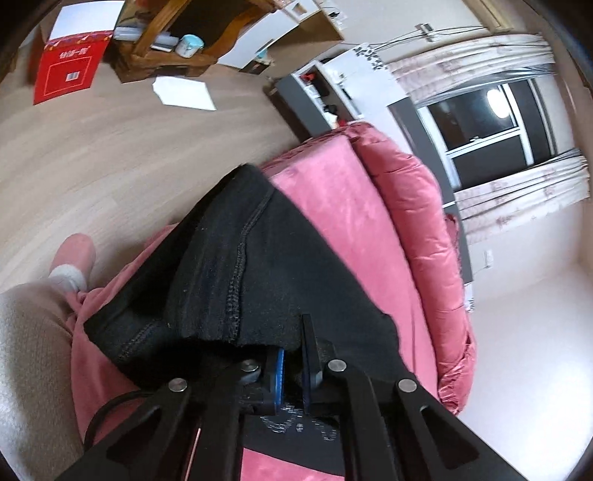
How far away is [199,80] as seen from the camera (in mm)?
944

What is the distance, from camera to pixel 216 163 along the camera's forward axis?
88.4cm

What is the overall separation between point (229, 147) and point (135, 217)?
0.585 meters

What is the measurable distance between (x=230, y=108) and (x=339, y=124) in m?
0.834

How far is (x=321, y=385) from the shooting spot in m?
0.065

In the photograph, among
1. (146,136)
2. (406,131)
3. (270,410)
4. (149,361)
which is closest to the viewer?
(270,410)

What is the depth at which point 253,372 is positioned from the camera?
0.219ft

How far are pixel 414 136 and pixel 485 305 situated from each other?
221.6 centimetres

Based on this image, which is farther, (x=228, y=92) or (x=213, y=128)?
(x=228, y=92)

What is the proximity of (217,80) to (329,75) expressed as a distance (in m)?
0.791

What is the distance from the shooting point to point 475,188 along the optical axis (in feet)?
5.055

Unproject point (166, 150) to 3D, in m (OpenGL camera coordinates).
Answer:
(-0.468, 0.338, -0.692)

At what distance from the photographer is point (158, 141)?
2.198 feet

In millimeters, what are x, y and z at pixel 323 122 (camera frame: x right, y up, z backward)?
(187, 813, -1430)

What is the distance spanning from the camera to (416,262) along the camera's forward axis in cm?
75.0

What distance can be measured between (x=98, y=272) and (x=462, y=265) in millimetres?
2627

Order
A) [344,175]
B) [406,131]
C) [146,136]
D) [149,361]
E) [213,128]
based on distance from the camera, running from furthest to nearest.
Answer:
1. [406,131]
2. [213,128]
3. [146,136]
4. [344,175]
5. [149,361]

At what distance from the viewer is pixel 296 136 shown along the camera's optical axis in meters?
1.610

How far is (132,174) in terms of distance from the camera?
56.5 cm

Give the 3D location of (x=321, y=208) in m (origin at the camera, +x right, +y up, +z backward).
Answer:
(0.041, 0.054, -0.375)

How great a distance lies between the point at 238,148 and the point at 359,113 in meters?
1.093

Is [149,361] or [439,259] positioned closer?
[149,361]

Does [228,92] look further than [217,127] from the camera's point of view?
Yes
